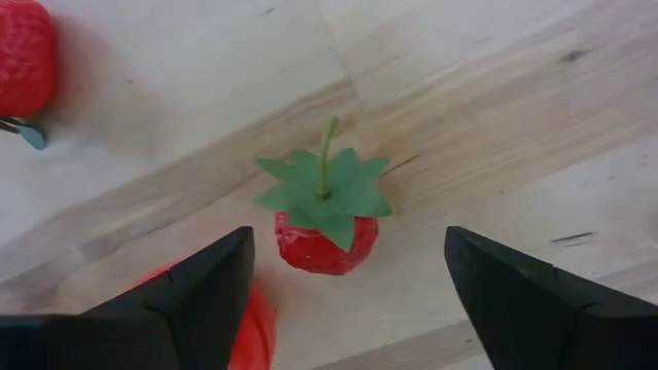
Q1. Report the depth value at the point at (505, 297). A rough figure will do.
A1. 8 centimetres

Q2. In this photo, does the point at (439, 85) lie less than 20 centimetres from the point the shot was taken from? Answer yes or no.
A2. Yes

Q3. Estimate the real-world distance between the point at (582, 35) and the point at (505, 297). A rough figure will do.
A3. 8 centimetres

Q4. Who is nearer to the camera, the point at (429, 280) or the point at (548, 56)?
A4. The point at (548, 56)

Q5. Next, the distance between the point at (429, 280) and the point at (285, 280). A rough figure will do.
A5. 5 centimetres

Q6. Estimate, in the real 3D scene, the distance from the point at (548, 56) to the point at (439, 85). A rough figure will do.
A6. 3 centimetres

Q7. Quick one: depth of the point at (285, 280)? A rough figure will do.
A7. 13 centimetres

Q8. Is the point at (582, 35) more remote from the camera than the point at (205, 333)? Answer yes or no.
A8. Yes

